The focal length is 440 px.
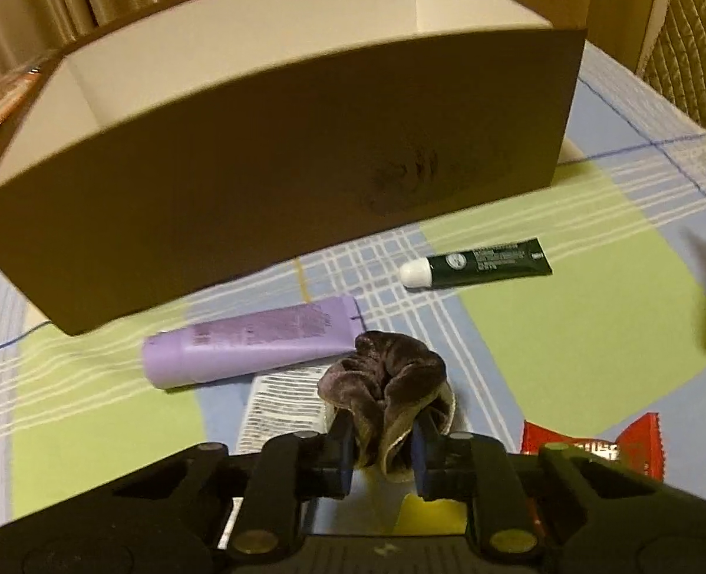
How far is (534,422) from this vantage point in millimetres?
179

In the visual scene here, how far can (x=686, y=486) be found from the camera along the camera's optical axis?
5.69 inches

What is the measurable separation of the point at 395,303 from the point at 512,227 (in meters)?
0.088

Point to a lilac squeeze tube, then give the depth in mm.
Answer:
[250,343], 200 mm

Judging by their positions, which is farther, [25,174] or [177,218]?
[177,218]

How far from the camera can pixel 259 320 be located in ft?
0.683

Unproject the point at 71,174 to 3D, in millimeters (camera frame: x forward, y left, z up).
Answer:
(165, 128, 52)

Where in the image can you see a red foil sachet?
(597, 448)

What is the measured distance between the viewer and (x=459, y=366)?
0.202 meters

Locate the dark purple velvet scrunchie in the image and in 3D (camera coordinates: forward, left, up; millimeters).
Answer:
(389, 369), at (149, -12, -28)

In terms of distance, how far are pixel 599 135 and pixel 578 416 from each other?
23.5 centimetres

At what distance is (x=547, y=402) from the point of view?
0.603 ft

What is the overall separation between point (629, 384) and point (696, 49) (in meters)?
0.789

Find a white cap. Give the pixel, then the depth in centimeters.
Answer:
(416, 274), 22.2 centimeters

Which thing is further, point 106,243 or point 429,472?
point 106,243

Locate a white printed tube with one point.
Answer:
(283, 413)

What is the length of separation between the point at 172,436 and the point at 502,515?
181mm

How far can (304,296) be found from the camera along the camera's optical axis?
0.237m

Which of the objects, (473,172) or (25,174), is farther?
(473,172)

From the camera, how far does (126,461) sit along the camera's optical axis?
0.192 meters

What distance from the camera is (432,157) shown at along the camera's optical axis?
0.222 meters

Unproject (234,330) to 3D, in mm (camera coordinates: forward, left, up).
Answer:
(203, 56, -20)
